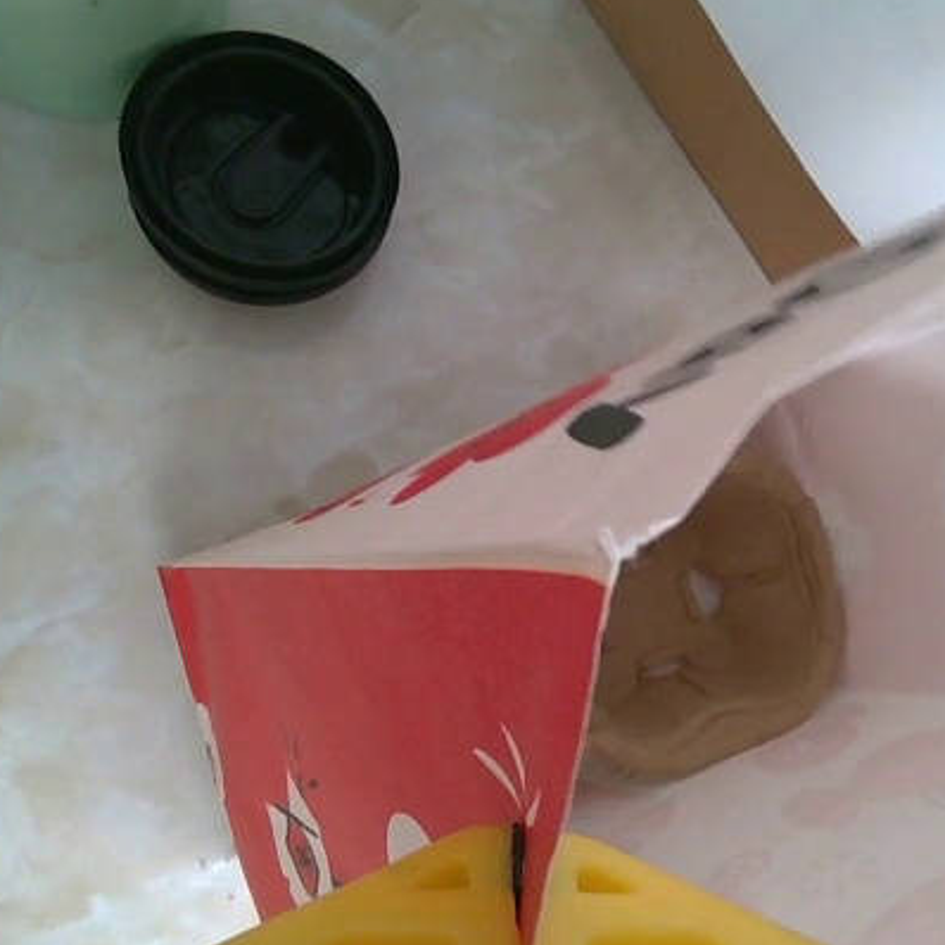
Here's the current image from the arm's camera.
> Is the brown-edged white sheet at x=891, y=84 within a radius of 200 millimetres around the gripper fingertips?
no
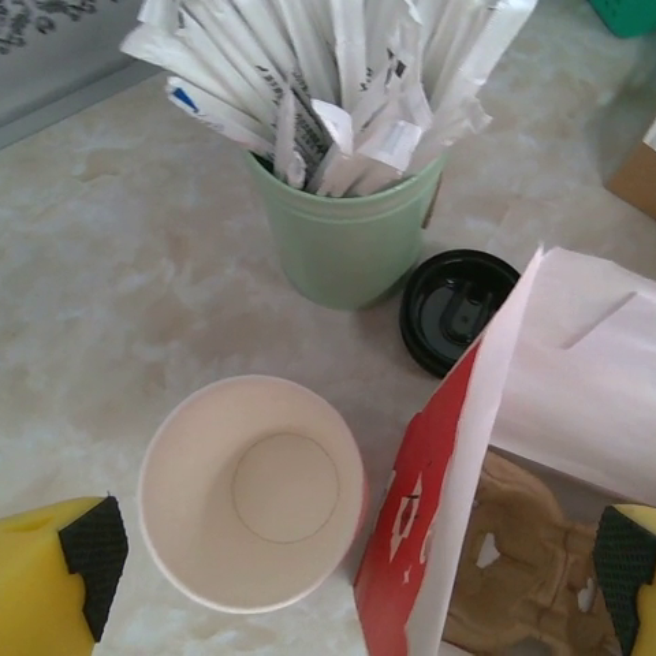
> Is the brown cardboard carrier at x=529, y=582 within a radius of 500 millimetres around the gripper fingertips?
yes
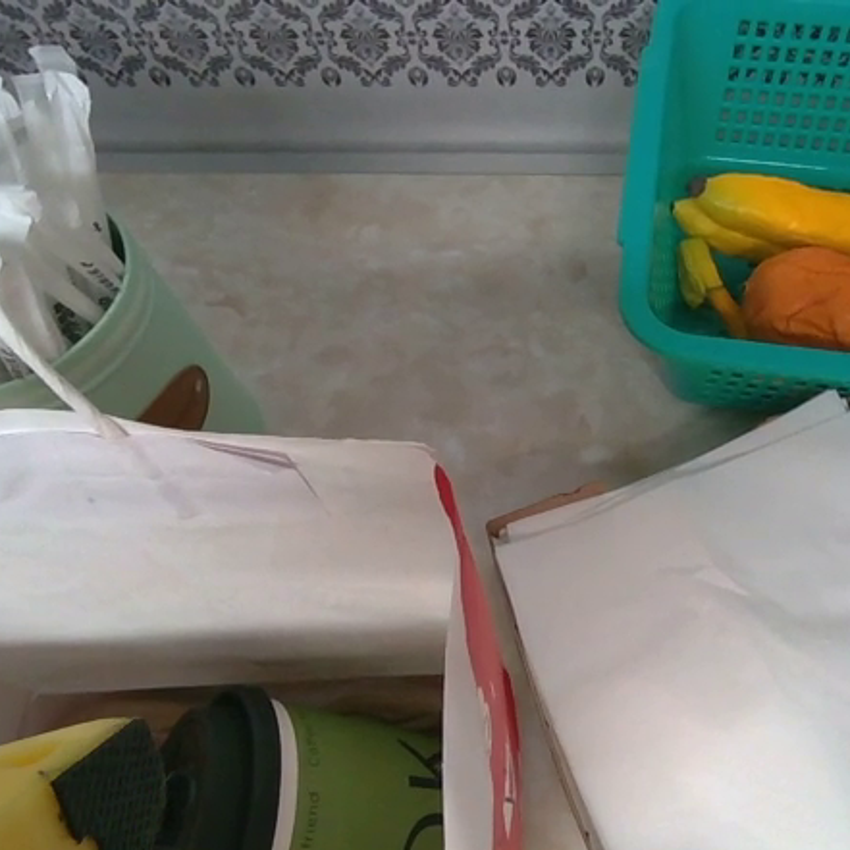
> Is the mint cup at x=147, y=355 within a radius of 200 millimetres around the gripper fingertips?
no
